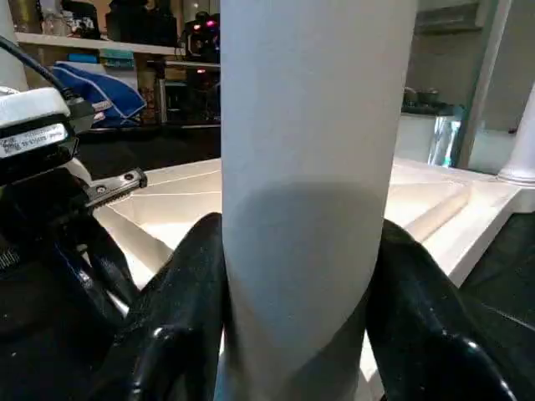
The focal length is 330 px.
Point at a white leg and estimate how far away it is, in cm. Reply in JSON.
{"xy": [314, 68], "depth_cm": 5.1}
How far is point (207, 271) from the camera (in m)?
0.060
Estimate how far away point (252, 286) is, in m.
0.063
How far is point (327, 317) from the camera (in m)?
0.064
